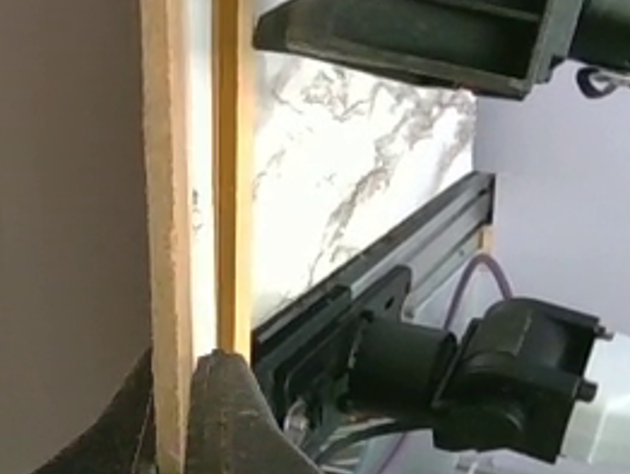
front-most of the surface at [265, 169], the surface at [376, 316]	surface at [265, 169]
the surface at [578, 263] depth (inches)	33.6
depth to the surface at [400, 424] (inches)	23.0
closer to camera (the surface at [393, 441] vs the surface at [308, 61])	surface at [308, 61]
